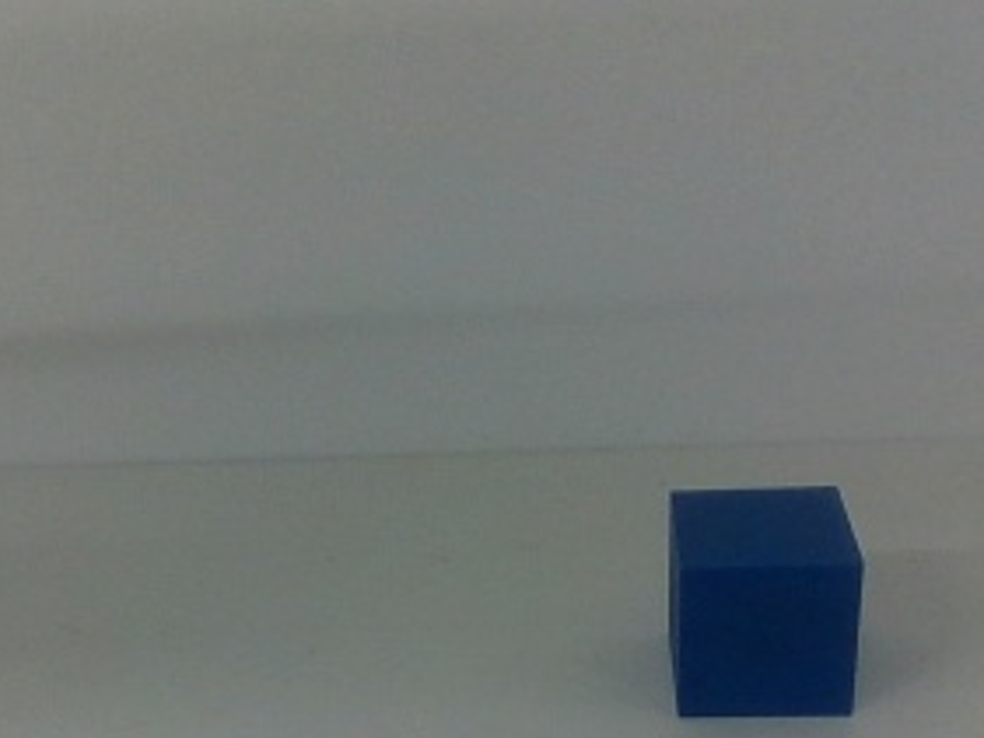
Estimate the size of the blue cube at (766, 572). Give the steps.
Actual size ≈ 6.5 cm
Edge pixels: (766, 491), (766, 715)
Size in pixels = 715 − 491 = 224 px
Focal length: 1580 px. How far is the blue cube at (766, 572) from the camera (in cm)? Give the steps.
Depth = focal length × actual size / size in pixels = 1580 × 6.5 / 224 = 45.8 cm
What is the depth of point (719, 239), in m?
0.591
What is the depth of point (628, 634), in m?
0.505
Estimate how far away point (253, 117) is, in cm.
58.3
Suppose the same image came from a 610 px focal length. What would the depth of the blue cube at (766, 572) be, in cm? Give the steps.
Depth = focal length × actual size / size in pixels = 610 × 6.5 / 224 = 17.7 cm
